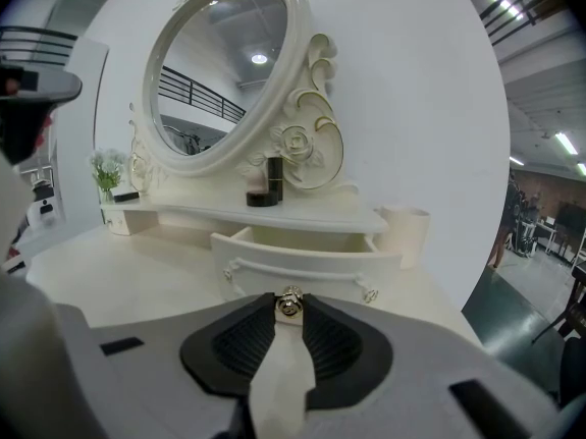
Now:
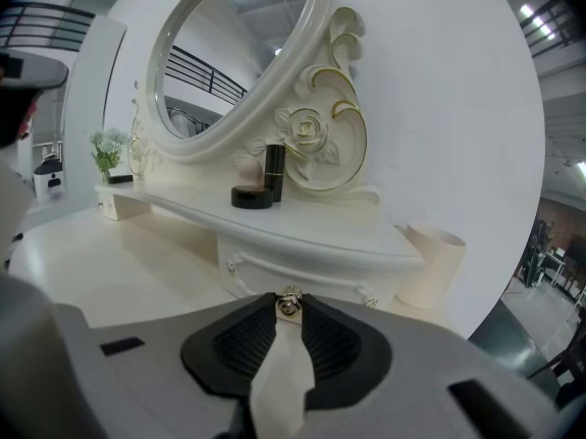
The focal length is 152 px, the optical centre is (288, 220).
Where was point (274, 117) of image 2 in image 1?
[269, 134]
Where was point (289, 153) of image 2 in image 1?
[285, 162]
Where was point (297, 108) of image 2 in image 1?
[287, 126]
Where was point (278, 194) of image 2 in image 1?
[281, 194]
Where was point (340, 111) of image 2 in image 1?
[321, 125]
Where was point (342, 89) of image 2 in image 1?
[321, 107]
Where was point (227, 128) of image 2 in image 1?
[230, 145]
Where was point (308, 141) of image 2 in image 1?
[299, 151]
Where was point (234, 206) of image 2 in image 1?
[249, 205]
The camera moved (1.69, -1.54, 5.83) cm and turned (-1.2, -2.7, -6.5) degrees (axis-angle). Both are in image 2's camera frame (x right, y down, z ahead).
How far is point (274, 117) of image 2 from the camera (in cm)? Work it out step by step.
In image 1: (269, 134)
Lens distortion: too large to triangulate
Depth: about 20.8 cm
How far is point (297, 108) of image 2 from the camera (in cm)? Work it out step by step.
In image 1: (287, 126)
Lens distortion: too large to triangulate
Depth: about 19.4 cm
